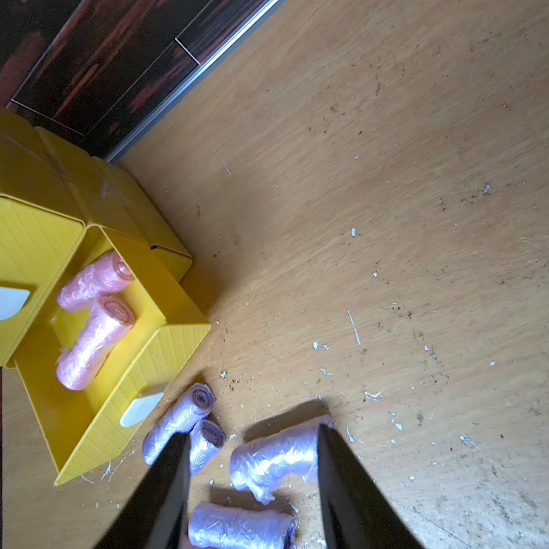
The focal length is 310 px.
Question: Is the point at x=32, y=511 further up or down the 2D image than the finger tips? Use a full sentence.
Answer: In the 2D image, the point at x=32, y=511 appears further down.

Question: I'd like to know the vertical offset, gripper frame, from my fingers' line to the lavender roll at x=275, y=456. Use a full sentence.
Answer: To line the gripper up with the lavender roll at x=275, y=456 in its own frame, it must move 177 mm down.

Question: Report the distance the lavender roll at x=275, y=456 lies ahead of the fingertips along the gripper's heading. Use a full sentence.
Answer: The approach depth from the fingertips to the lavender roll at x=275, y=456 is about 118 mm.

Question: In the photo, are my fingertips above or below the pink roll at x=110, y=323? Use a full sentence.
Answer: In the photo, the fingertips are below the pink roll at x=110, y=323.

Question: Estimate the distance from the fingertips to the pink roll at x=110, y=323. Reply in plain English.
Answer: Distance from the fingertips to the pink roll at x=110, y=323: 254 mm.

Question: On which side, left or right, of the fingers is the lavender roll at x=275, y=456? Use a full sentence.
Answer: In the photo, the lavender roll at x=275, y=456 is found to the right of the gripper.

